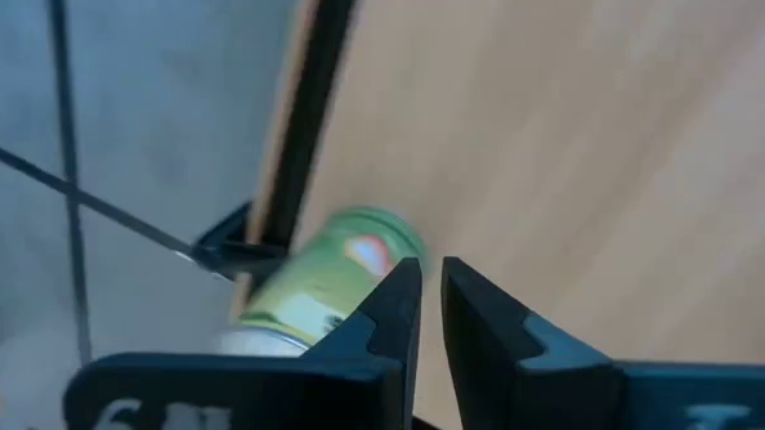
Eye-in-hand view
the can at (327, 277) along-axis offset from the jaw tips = 0.065 m
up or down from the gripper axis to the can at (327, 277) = Down
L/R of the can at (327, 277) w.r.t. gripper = Left
